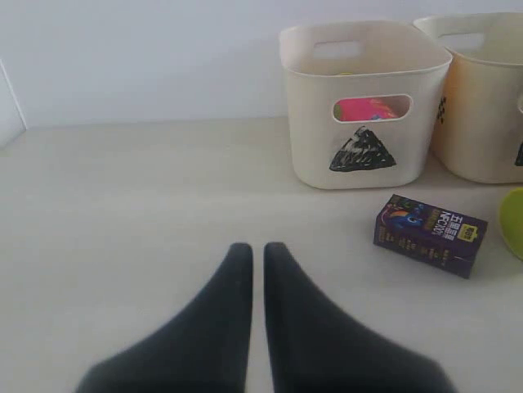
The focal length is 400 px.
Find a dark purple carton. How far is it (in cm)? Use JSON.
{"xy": [442, 237], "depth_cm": 35.7}
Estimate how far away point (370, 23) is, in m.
0.60
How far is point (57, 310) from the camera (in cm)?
36.4
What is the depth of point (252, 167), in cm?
55.6
